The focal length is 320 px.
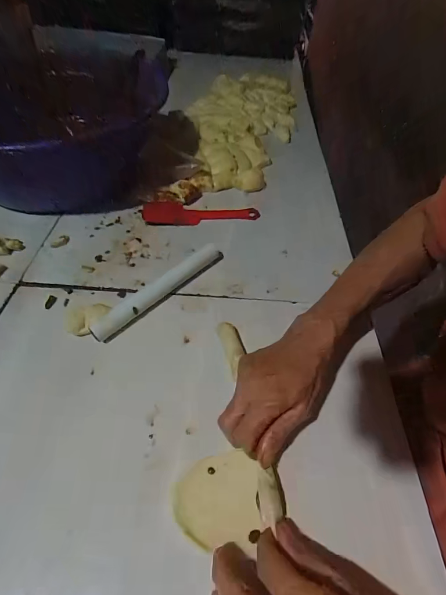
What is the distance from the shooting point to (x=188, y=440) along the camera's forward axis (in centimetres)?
33.4

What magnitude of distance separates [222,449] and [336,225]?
1.316 ft

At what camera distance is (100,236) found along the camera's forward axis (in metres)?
0.532

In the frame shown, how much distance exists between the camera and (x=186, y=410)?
350mm

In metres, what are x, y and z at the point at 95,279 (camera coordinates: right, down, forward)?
(-0.186, -0.026, 0.473)

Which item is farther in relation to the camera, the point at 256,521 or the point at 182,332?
the point at 182,332

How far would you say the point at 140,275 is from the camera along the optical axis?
47.8cm

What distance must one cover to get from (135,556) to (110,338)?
267 millimetres

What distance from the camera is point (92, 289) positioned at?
0.467 metres

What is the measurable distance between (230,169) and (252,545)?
0.604 metres

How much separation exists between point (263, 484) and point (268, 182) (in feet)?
1.815

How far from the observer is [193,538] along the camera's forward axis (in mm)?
280

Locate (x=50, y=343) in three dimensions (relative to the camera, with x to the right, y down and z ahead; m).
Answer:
(-0.241, 0.064, 0.453)

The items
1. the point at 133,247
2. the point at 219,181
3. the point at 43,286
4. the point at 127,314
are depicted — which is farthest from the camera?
the point at 219,181

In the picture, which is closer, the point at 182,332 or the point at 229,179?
the point at 182,332

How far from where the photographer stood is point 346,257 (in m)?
0.499

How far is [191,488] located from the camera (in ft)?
1.002

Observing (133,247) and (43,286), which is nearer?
(43,286)

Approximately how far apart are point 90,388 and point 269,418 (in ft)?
0.961

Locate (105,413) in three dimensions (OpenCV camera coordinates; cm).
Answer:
(-16.9, 16.6, 46.5)

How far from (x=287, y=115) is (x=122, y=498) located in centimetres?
90.8

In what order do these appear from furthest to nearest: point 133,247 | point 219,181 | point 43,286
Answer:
1. point 219,181
2. point 133,247
3. point 43,286

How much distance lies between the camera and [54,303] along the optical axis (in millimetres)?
449
